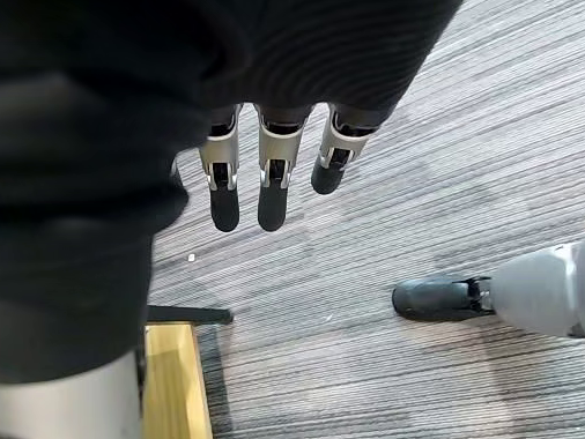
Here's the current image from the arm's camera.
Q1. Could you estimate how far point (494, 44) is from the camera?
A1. 61.0 cm

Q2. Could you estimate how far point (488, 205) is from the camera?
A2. 54.9 cm

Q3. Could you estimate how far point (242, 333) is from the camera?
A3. 62.6 cm

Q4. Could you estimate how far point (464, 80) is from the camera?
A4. 61.0 cm

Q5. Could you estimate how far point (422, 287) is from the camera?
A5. 53.1 cm

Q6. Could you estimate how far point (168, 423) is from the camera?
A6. 50.8 cm

